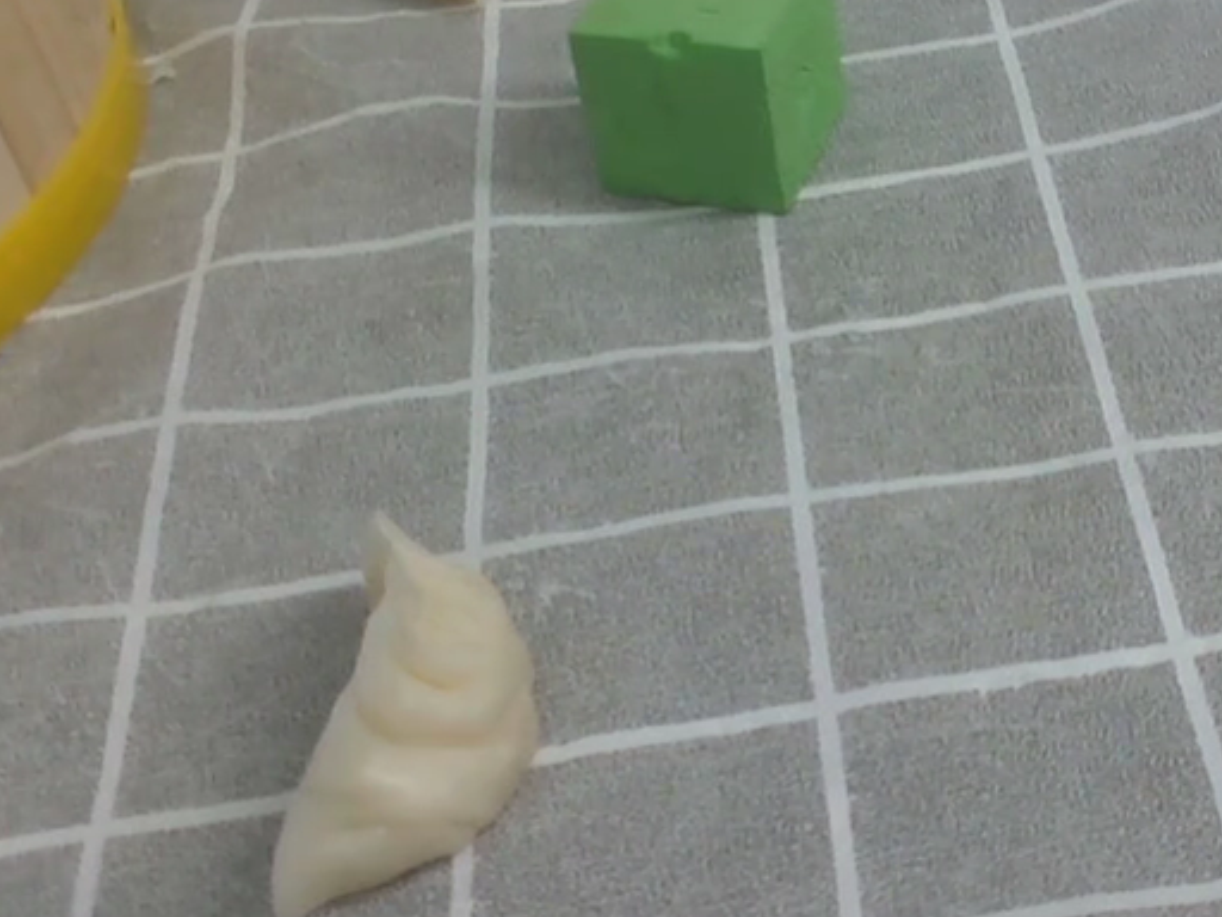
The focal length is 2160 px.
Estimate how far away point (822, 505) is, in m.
0.315
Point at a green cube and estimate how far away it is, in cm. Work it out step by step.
Location: (705, 37)
Endpoints: (572, 55), (840, 78)
Span in pixels = sqrt((840 - 572)**2 + (78 - 55)**2) = 269 px
Real span ~ 4.5 cm
Depth = focal length * real span / span in pixels = 2160 * 4.5 / 269 = 36.1 cm
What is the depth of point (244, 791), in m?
0.291
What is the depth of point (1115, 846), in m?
0.267
